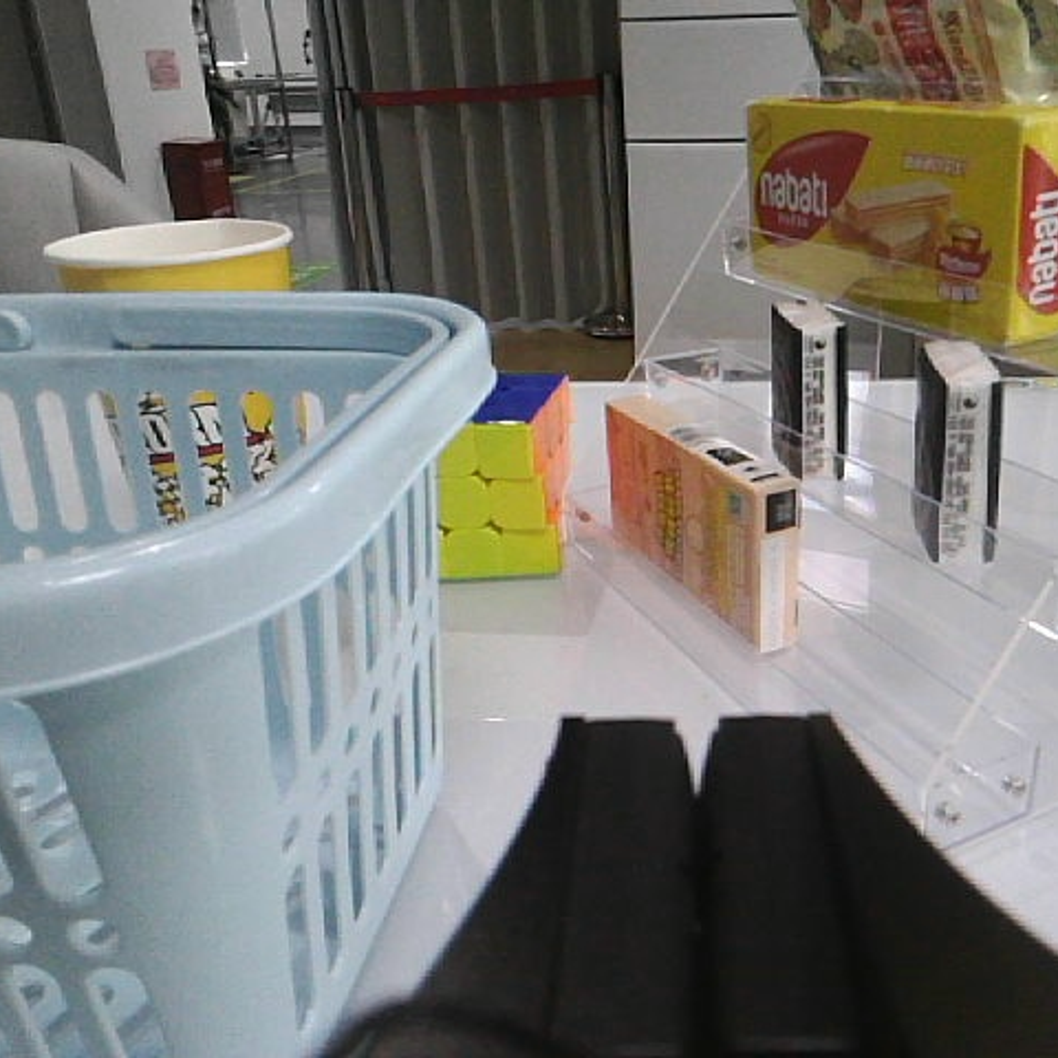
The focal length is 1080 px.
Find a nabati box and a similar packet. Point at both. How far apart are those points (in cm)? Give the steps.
Nabati box: pixel (915, 199), depth ≈ 47.2 cm
Similar packet: pixel (807, 389), depth ≈ 48.6 cm
Offset across the image ≈ 9.2 cm
Depth offset = 48.6 - 47.2 = 1.4 cm
Total distance = sqrt(offset across the image^2 + depth offset^2) = sqrt(9.2^2 + 1.4^2) = 9.3 cm
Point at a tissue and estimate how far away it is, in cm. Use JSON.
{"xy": [953, 452], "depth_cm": 40.4}
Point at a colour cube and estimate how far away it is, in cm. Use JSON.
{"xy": [501, 477], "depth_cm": 55.6}
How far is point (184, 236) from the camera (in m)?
0.610
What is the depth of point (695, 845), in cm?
9.2
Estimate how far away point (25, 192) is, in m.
1.589
